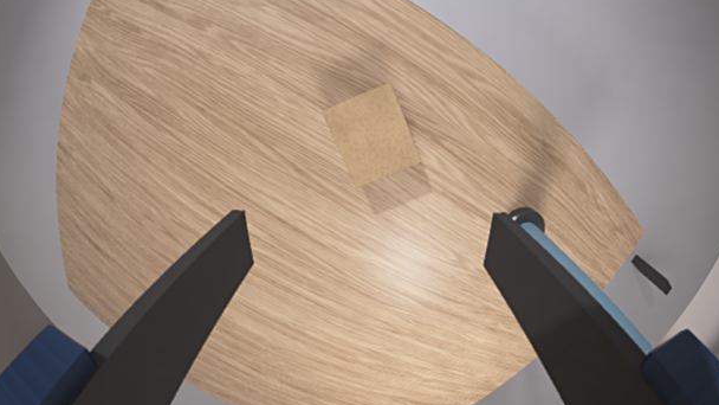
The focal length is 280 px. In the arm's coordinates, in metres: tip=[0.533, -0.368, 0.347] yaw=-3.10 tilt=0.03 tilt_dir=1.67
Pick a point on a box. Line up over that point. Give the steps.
Box: at (371, 135)
Where the gripper would land: (369, 137)
Offset right in the image ≈ 0.003 m
Offset up in the image ≈ 0.003 m
Image right, in the arm's axes = (cos(yaw), sin(yaw)) = (cos(-3.10), sin(-3.10)) = (-0.999, -0.042)
Image up, in the arm's axes = (-sin(yaw), cos(yaw)) = (0.042, -0.999)
Move = offset right * image right + offset up * image up = 0.003 * (-0.999, -0.042) + 0.003 * (0.042, -0.999) = (-0.003, -0.003) m
Goal = tip + move = (0.533, -0.368) + (-0.003, -0.003) = (0.530, -0.371) m
Distance to move = sqrt((-0.003)^2 + (-0.003)^2) = 0.004 m
Lined up before moving (within 0.02 m)? 0.004 < 0.02, so yes
